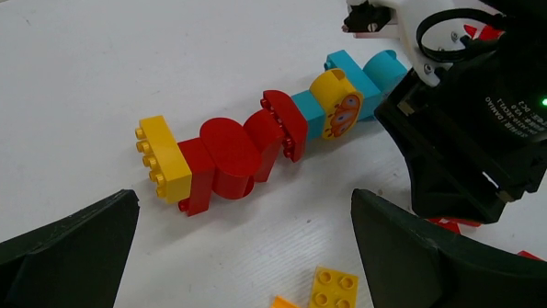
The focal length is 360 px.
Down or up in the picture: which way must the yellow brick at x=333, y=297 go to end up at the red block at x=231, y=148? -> Up.
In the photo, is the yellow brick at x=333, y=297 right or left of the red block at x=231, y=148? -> Right.
